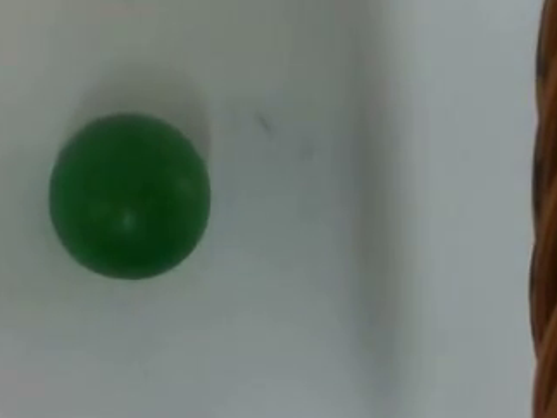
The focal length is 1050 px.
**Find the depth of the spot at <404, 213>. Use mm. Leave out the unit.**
359

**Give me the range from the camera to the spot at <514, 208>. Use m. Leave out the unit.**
0.383

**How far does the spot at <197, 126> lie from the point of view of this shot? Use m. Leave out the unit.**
0.321

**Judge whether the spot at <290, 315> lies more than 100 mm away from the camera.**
Yes

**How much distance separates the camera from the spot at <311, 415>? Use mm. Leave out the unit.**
343

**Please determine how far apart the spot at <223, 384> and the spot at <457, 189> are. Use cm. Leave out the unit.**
10.9

